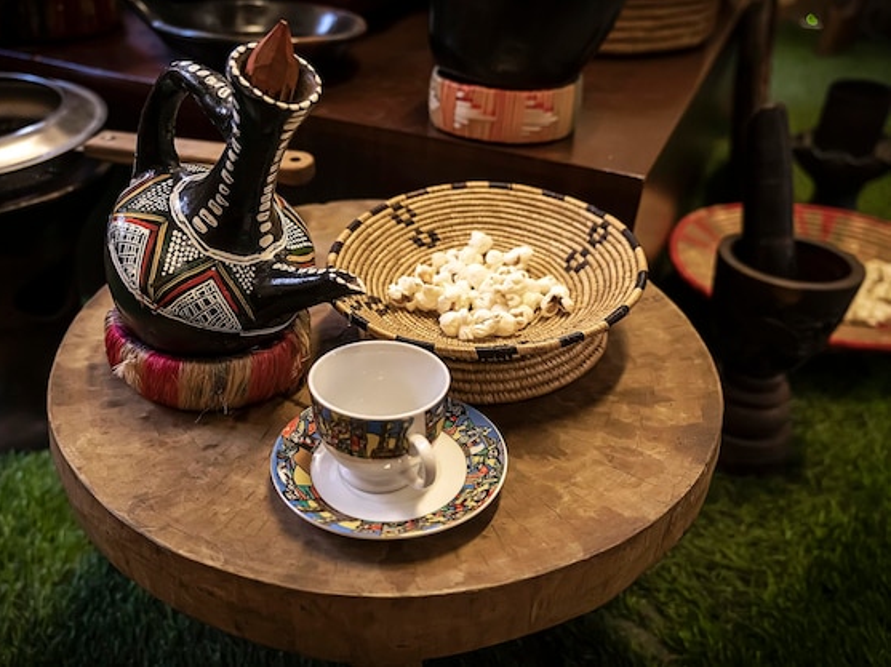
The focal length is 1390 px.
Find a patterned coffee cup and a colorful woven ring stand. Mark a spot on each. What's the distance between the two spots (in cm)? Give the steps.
Patterned coffee cup: pixel (379, 411), depth ≈ 77.2 cm
Colorful woven ring stand: pixel (210, 371), depth ≈ 80.2 cm
Offset across the image ≈ 10.0 cm
Depth offset = 80.2 - 77.2 = 3.0 cm
Straight-line distance = √(offset across the image² + depth offset²) = √(10.0² + 3.0²) = 10.4 cm
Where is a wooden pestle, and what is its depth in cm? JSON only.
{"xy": [768, 194], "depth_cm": 108.8}
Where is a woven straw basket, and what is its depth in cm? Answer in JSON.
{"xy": [507, 224], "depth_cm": 93.5}
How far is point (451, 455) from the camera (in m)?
0.770
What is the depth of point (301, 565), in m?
0.719
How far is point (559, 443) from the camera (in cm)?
80.4
